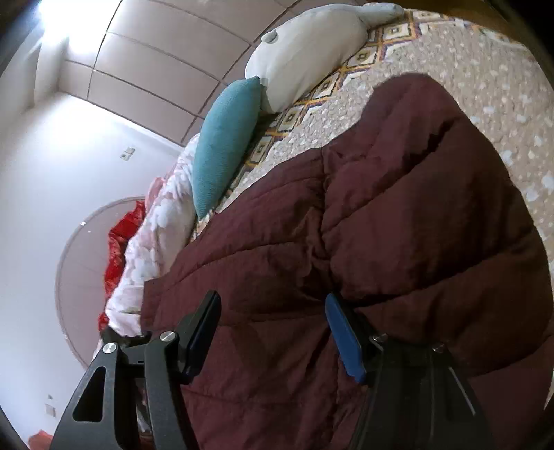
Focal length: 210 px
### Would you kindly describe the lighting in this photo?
The scene is lit unevenly, with a bright white wall at the left and darker shading across the fabric in the foreground.

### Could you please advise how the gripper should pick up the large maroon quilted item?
Pinch a fold of the soft fabric gently and lift slowly so that it doesn't snag or slip.

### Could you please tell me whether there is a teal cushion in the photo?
Yes, there is.

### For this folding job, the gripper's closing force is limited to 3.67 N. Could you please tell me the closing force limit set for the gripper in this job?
3.67 N

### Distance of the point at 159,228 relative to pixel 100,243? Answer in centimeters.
Roughly 87.4 cm.

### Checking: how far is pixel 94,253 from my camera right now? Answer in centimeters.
Roughly 105.1 cm.

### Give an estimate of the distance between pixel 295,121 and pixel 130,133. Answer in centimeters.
Roughly 202.6 cm.

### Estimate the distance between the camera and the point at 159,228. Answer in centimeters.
Roughly 69.6 cm.

